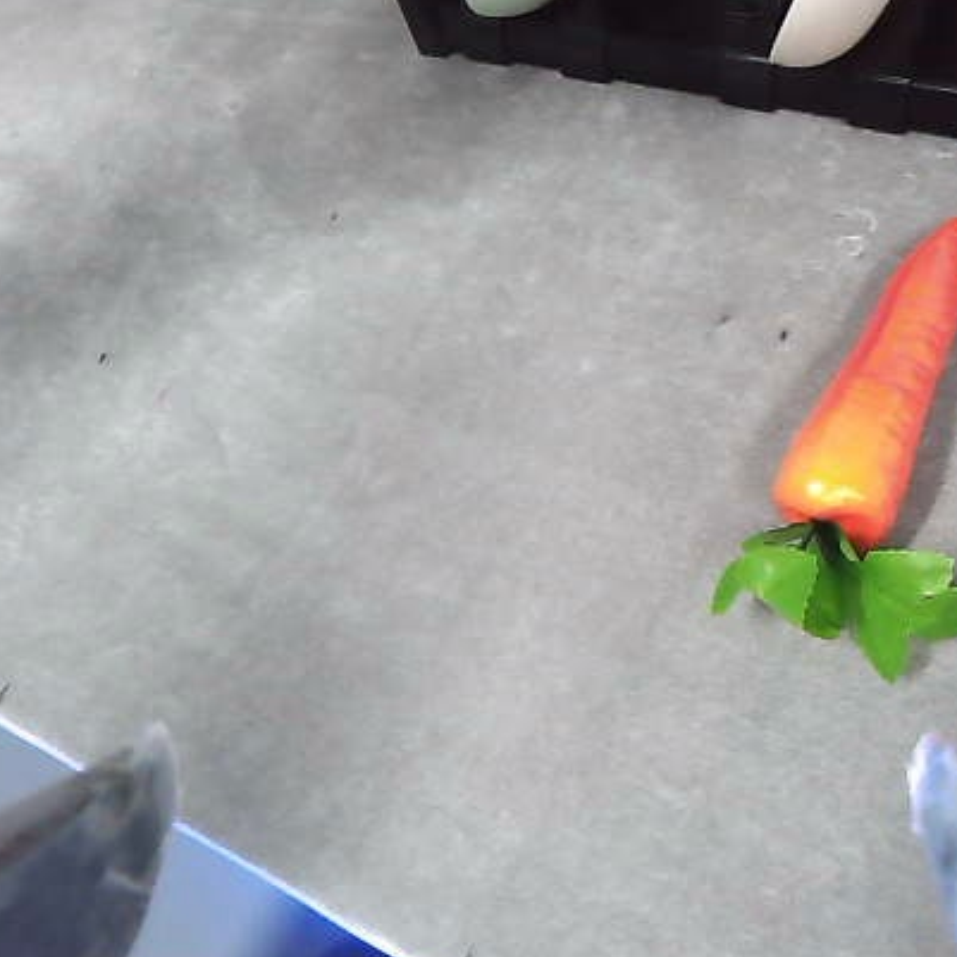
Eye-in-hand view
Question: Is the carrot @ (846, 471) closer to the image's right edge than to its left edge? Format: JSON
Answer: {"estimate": "yes"}

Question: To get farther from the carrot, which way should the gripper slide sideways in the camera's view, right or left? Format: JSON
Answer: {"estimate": "left"}

